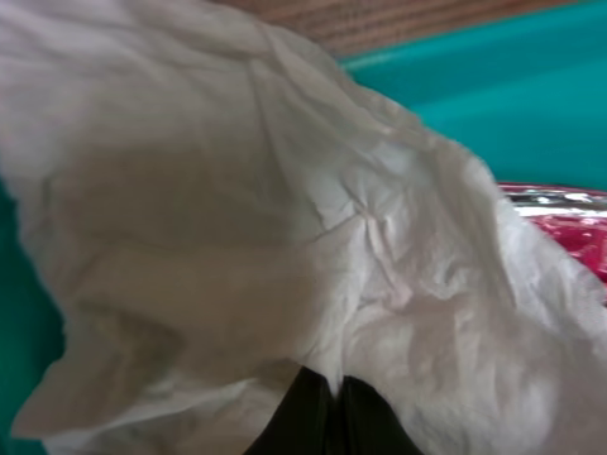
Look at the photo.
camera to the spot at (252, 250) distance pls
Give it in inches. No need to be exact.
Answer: about 5 inches
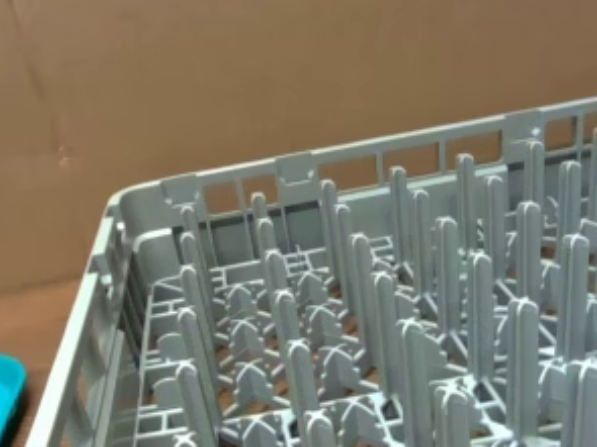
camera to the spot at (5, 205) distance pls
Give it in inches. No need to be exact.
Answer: about 23 inches
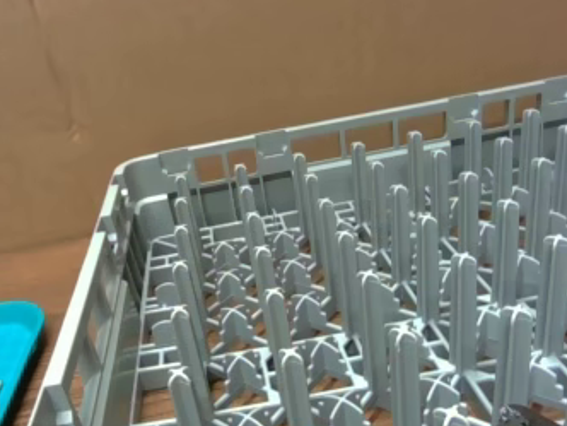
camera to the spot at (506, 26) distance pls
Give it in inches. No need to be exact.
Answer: about 23 inches
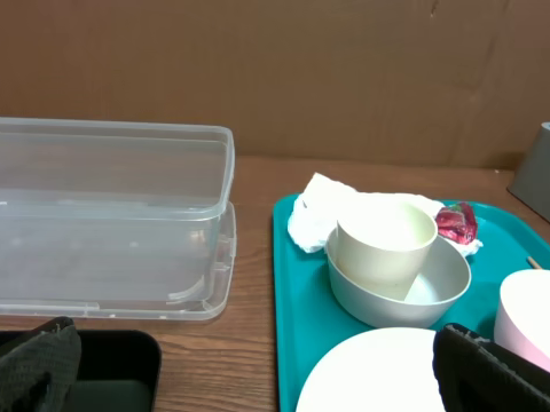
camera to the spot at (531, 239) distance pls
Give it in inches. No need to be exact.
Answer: about 17 inches
